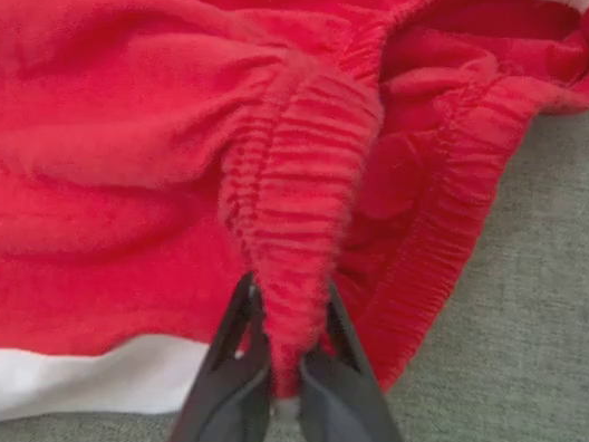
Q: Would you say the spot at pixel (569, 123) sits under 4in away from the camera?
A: no
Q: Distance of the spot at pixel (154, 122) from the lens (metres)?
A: 0.117
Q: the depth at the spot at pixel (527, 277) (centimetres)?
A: 15.0
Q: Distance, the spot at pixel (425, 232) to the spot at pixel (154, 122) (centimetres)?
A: 6.8
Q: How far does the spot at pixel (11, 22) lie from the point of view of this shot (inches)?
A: 5.3
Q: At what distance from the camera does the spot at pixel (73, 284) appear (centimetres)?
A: 13.8
